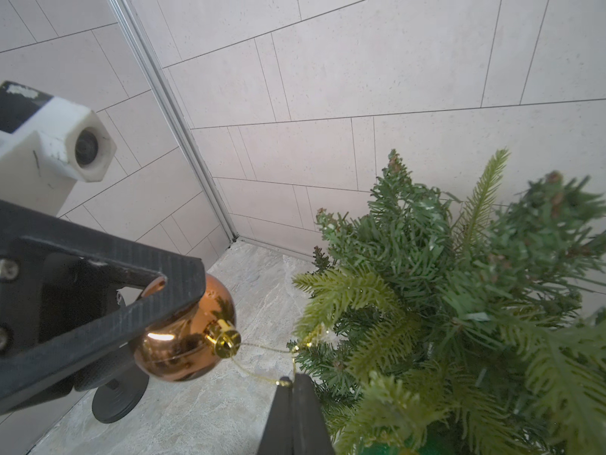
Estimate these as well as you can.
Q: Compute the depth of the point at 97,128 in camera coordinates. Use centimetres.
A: Somewhere near 13.6 centimetres.
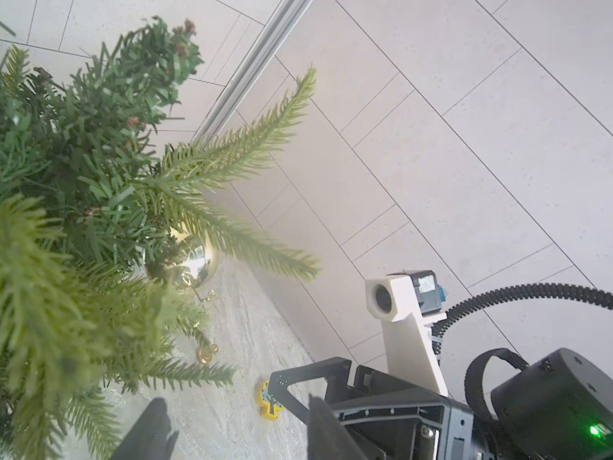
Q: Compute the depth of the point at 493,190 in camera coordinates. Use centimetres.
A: Somewhere near 56.9 centimetres.
